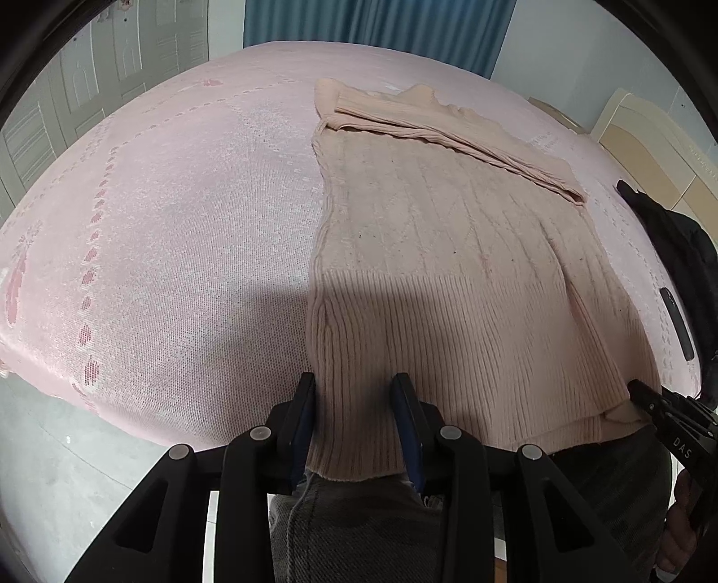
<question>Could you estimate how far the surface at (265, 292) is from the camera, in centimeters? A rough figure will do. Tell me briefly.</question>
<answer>The range from the camera to the surface at (265, 292) is 14 cm.</answer>
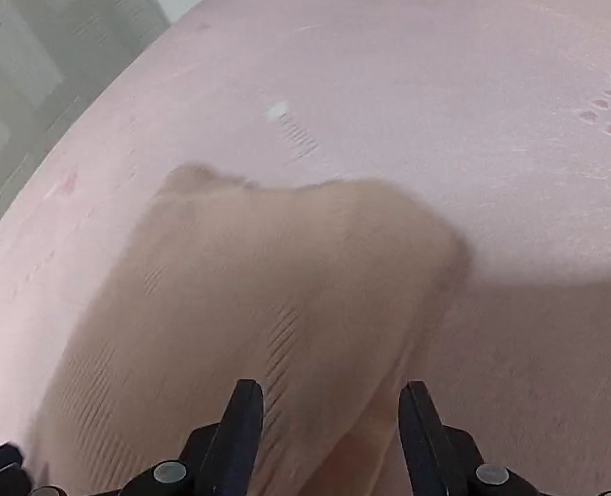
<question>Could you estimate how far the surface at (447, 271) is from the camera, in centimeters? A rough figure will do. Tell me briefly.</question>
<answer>The range from the camera to the surface at (447, 271) is 21 cm.</answer>
